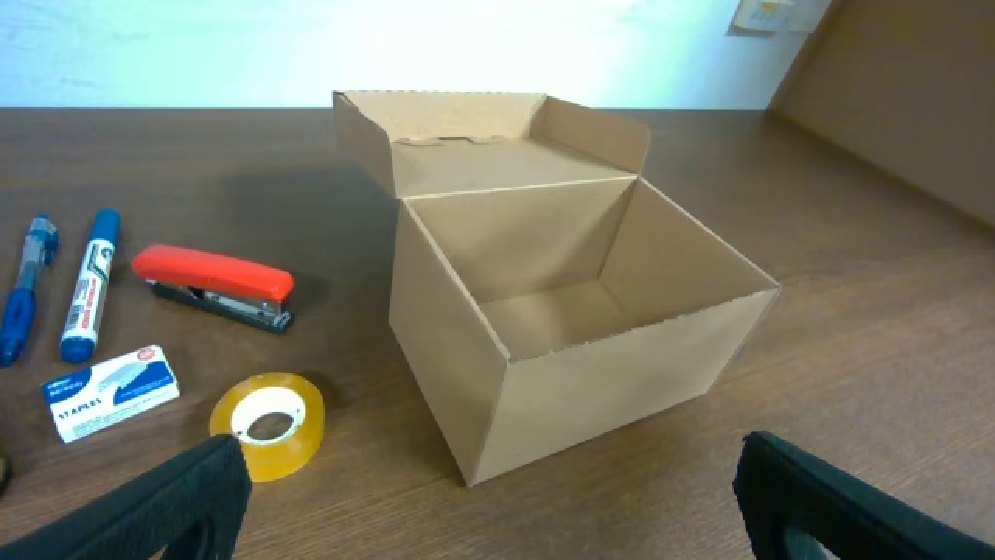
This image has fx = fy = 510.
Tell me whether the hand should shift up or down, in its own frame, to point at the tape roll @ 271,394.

down

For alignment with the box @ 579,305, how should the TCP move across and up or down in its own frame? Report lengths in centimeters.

right: 6.5 / down: 12.5

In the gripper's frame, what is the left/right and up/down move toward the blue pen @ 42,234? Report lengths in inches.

left: 12.1 / down: 1.9

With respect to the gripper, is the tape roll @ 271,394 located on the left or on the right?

left

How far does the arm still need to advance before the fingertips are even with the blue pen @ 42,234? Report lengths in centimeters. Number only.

24.6

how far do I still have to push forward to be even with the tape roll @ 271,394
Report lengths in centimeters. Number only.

14.7

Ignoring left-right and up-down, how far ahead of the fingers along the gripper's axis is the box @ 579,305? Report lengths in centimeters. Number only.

28.7

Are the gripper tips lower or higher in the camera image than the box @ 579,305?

lower

